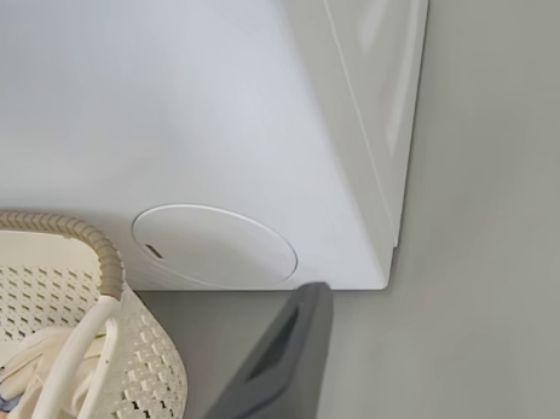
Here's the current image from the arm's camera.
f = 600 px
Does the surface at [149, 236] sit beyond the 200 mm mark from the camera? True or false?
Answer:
true
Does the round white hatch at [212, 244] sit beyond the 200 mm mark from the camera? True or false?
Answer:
true
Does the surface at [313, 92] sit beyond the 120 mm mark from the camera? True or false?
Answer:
true
